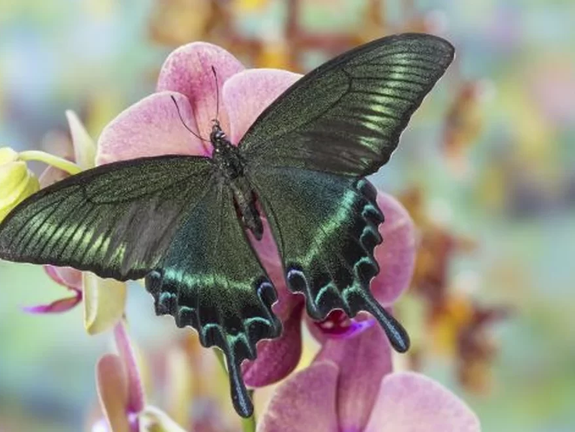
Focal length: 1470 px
So how long's the butterfly? A rough figure will do. Reply in plain English. -> close to 110 millimetres
